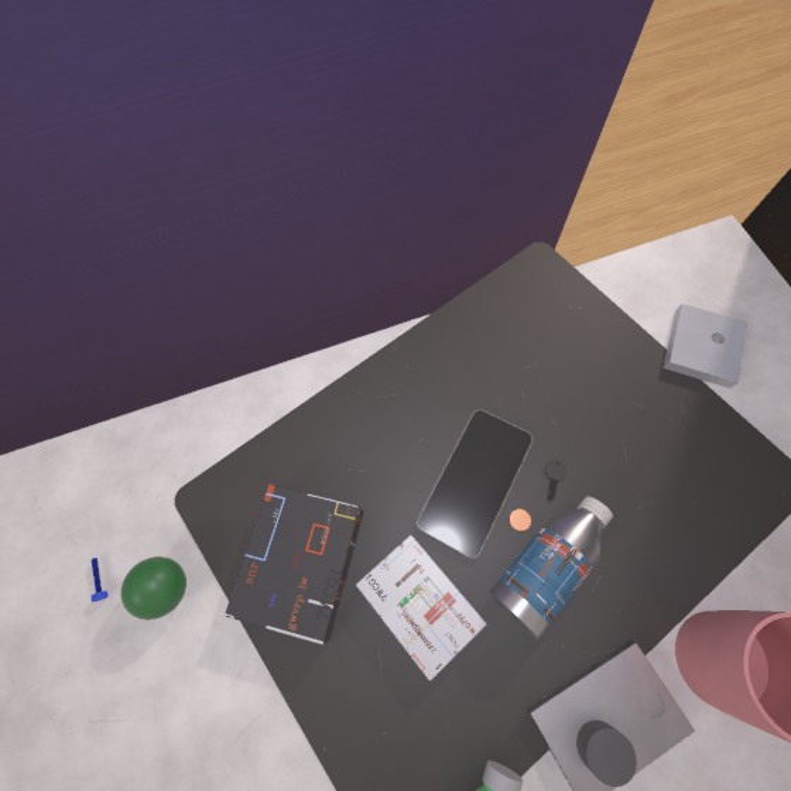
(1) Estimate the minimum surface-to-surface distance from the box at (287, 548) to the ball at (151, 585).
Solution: approx. 2 inches
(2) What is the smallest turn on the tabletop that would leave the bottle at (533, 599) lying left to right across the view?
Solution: approx. 46°
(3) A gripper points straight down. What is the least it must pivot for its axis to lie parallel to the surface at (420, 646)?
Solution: approx. 90°
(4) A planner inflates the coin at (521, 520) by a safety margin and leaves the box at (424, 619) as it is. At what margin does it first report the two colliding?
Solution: approx. 3 inches
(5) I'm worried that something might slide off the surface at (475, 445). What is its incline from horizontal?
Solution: approx. 0°
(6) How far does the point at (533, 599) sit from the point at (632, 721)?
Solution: approx. 5 inches
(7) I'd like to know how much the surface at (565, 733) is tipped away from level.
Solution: approx. 0°
